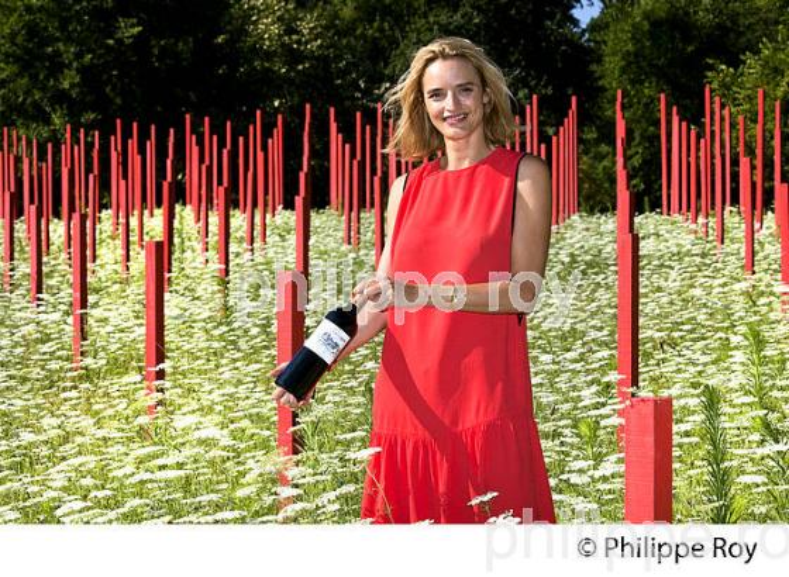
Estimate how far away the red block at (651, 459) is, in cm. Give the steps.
Endpoints: (648, 396), (648, 522)
Actual size ≈ 25.1 cm
Size in pixels = 522 - 396 = 126 px
Focal length ≈ 1440 px
Distance = focal length × actual size / size in pixels = 1440 × 25.1 / 126 = 286.9 cm
